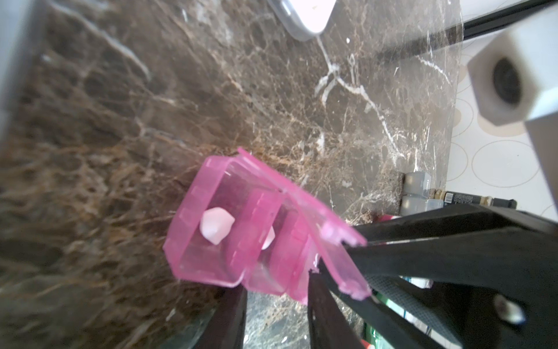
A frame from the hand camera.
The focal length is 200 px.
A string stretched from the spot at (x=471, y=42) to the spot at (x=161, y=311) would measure 79.8 centimeters.
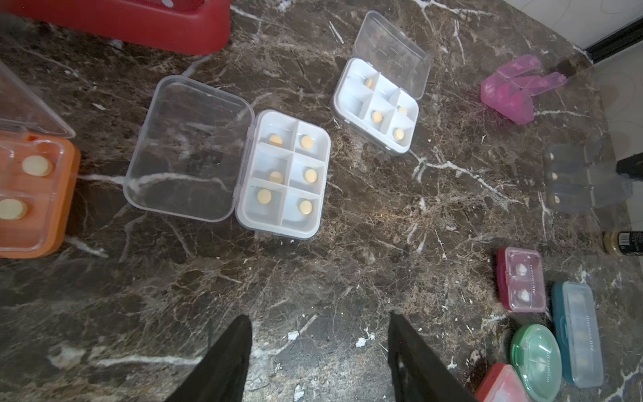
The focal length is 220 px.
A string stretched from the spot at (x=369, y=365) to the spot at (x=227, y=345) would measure 17.2 centimeters.
